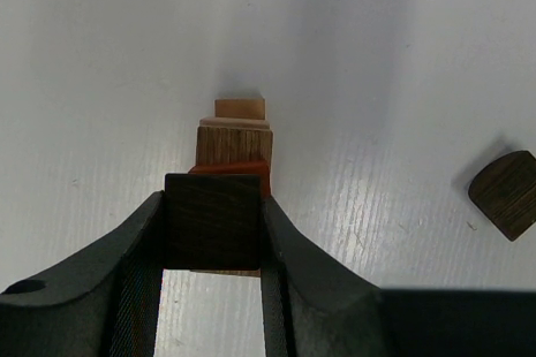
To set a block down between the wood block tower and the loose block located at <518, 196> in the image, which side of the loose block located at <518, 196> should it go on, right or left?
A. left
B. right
A
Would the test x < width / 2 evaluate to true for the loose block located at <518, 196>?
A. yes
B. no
B
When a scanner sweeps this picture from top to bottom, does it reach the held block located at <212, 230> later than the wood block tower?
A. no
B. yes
B
